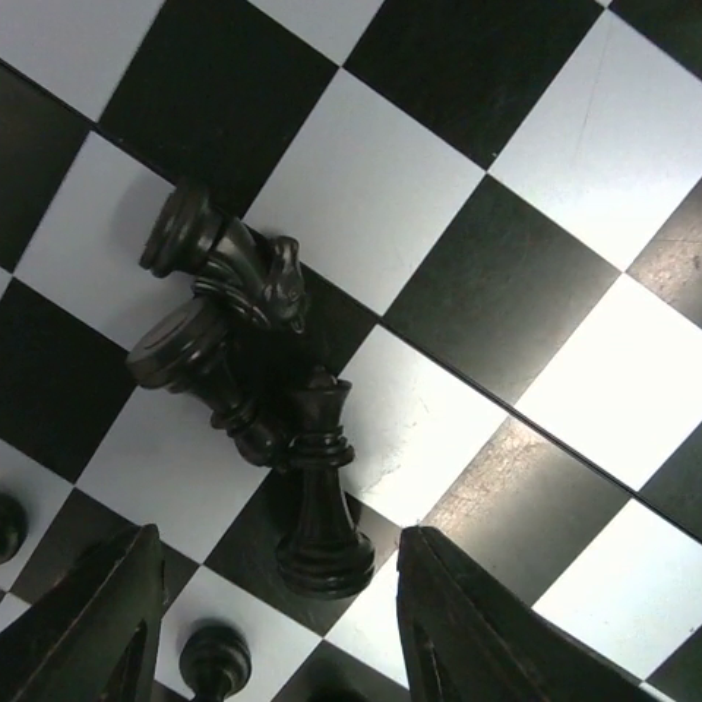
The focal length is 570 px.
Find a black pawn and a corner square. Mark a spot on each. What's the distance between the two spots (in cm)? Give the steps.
Black pawn: pixel (215, 666), depth: about 12.0 cm
Corner square: pixel (218, 88), depth: about 10.0 cm
Difference across the image: about 11.2 cm
Depth difference = 12.0 - 10.0 = 2.0 cm
Distance = sqrt(difference across the image^2 + depth difference^2) = sqrt(11.2^2 + 2.0^2) = 11.4 cm
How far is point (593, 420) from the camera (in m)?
0.110
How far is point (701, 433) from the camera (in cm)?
11.0
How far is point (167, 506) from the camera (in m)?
0.119
